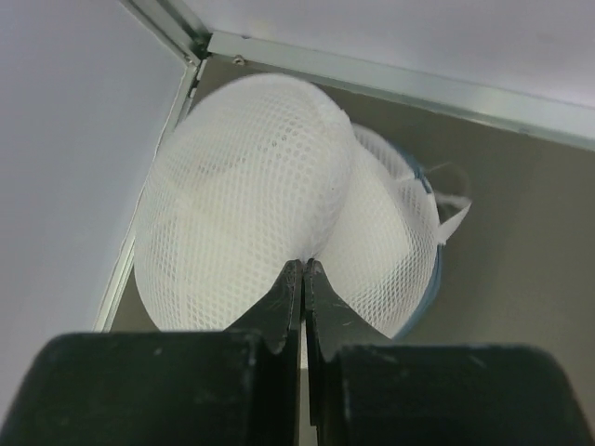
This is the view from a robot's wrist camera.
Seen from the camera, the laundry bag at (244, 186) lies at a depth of 16.8 centimeters.
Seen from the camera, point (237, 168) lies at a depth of 17.2 centimeters.
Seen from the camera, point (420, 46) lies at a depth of 26.8 centimeters.
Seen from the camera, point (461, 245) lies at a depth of 26.2 centimeters.
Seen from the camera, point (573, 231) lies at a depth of 24.4 centimeters.
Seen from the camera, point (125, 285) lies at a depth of 33.5 centimeters.
